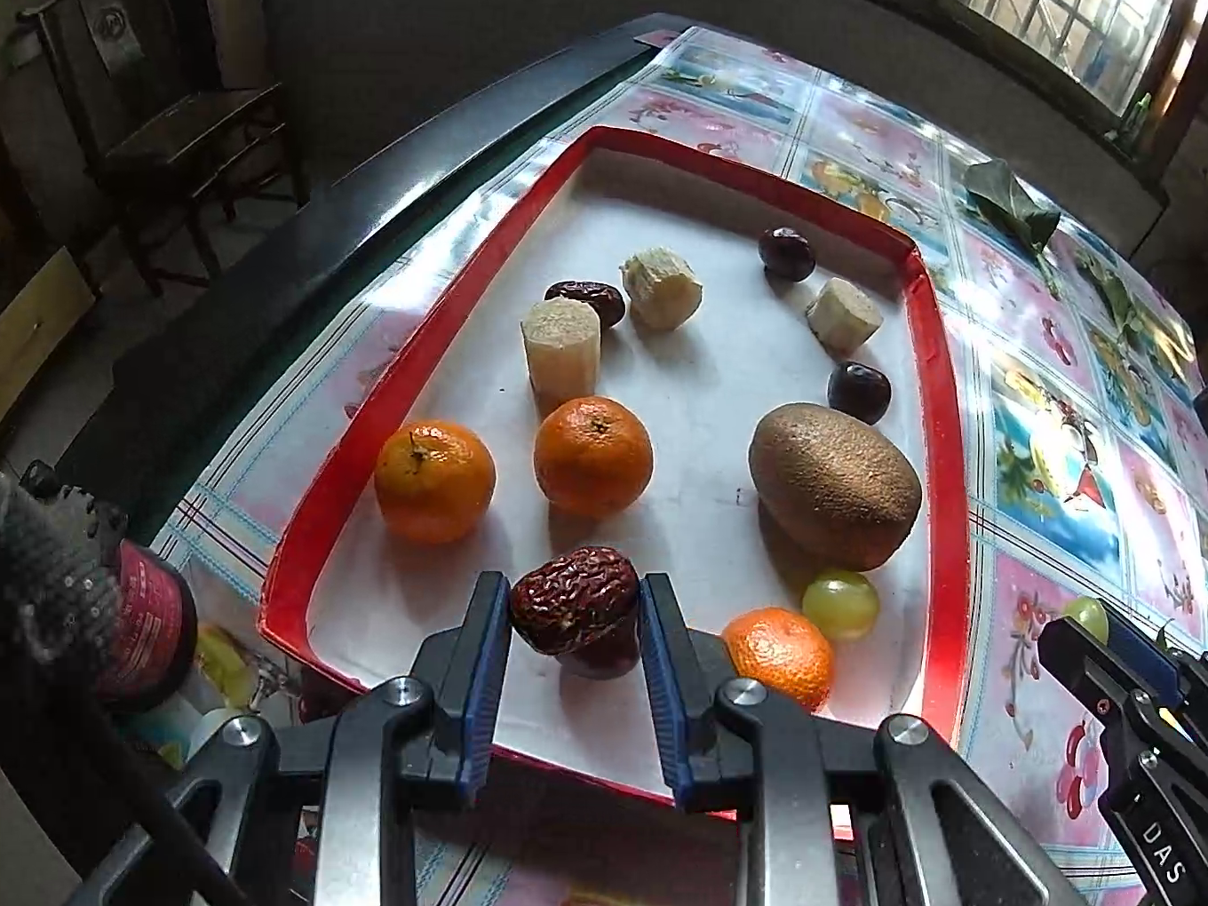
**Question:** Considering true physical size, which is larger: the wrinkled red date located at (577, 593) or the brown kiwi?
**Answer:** The brown kiwi

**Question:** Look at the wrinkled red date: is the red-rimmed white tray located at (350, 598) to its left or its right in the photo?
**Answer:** Left

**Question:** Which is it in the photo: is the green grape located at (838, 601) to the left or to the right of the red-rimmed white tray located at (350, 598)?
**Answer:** Right

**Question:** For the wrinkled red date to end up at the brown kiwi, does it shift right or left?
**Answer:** Right

